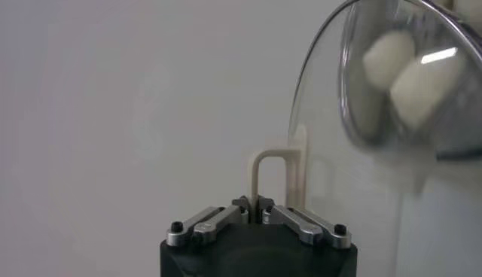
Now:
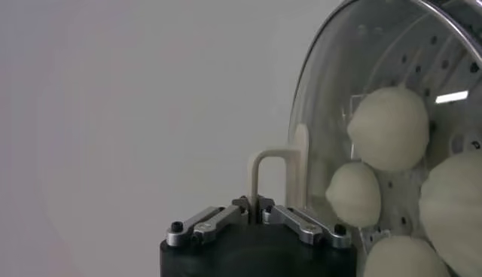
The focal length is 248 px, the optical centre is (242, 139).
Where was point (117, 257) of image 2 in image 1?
[165, 145]
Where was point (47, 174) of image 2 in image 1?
[114, 68]
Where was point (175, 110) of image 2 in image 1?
[228, 20]
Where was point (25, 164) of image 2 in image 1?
[98, 58]
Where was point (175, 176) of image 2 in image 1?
[221, 79]
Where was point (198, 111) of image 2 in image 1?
[248, 22]
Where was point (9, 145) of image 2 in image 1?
[87, 41]
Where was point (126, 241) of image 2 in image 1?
[174, 133]
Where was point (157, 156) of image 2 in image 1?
[207, 61]
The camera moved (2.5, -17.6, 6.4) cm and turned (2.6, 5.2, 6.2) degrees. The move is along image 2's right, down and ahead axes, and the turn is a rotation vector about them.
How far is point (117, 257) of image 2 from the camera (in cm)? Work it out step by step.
Same point in image 1: (165, 145)
Lens distortion: small
With the camera's turn undone = (165, 145) rotated by (-2.6, -5.2, -6.2) degrees = (141, 166)
Shift in y = 166 - 257 = -91 px
Pixels from centre = 166 - 139 = 27 px
Depth = (focal length * move down - pixels from centre * move ahead) / shift = (248 * (-17.6) - 27 * 6.4) / (-91) = (-4364.8 - 172.8) / (-91) = -4537.6 / (-91) = 49.9 cm
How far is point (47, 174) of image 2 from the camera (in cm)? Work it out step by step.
Same point in image 1: (114, 68)
Lens distortion: small
With the camera's turn undone = (114, 68) rotated by (-2.6, -5.2, -6.2) degrees = (79, 93)
Shift in y = 93 - 174 = -81 px
Pixels from centre = 93 - 139 = -46 px
Depth = (focal length * move down - pixels from centre * move ahead) / shift = (248 * (-17.6) - (-46) * 6.4) / (-81) = (-4364.8 - (-294.4)) / (-81) = -4070.4 / (-81) = 50.3 cm
